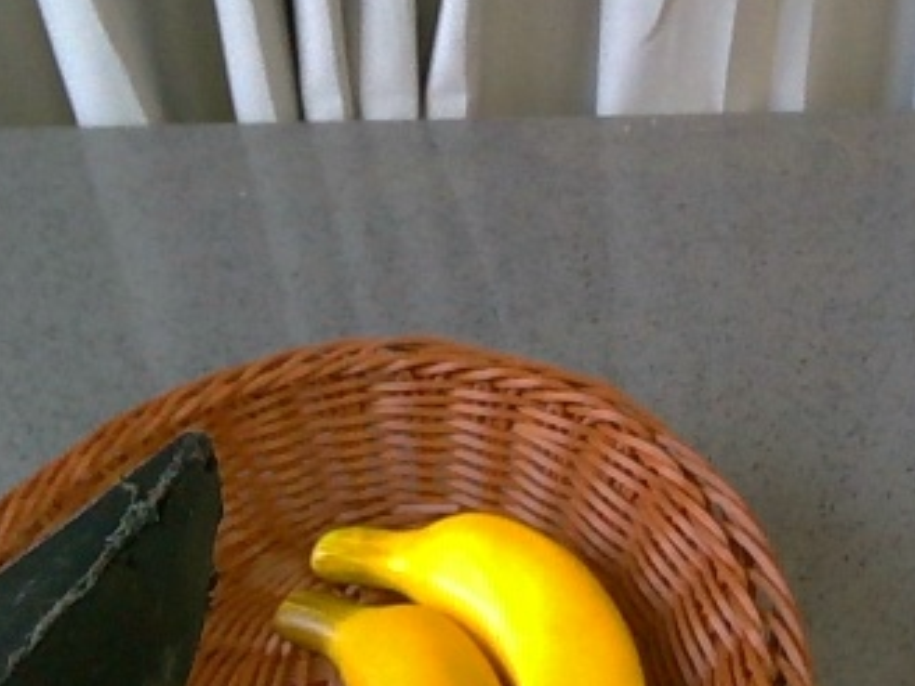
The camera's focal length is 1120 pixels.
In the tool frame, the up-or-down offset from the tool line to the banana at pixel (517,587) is 18cm down.
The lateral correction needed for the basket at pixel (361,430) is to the left.
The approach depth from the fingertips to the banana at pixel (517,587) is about 15cm.
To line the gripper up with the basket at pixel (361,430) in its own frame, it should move 9cm left and 18cm down.
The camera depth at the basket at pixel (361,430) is 38cm.
